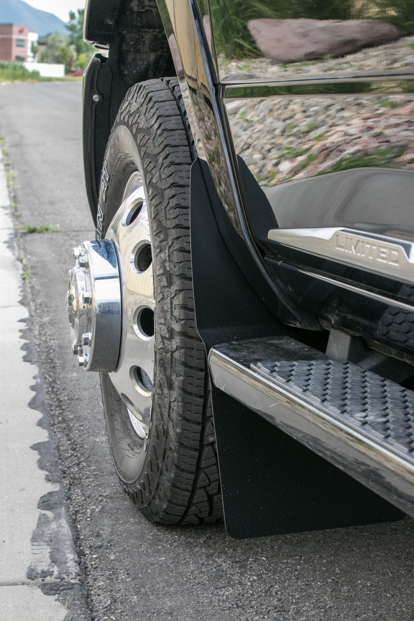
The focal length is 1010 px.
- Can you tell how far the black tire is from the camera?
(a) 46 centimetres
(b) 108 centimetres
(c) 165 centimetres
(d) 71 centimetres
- (c)
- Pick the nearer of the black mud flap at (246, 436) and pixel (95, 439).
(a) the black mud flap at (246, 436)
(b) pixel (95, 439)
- (a)
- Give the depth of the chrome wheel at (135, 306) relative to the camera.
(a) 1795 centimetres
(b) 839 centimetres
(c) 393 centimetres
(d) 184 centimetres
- (d)
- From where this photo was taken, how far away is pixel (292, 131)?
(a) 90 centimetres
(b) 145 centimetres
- (b)
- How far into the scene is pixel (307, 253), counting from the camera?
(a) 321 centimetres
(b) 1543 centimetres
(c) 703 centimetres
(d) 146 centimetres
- (d)
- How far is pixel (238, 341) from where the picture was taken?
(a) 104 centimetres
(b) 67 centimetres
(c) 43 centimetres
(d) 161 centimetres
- (d)
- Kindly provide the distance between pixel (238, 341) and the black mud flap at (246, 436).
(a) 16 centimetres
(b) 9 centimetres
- (a)
